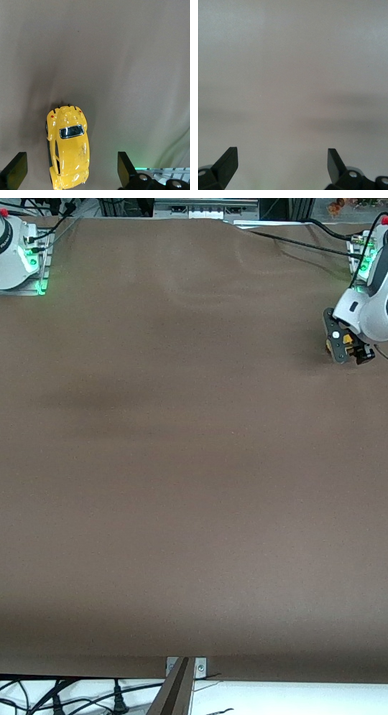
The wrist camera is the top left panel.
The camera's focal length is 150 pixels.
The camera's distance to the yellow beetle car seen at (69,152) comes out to 15.8 cm.
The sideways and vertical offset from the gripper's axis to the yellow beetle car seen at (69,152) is 0.3 cm left and 0.5 cm up.
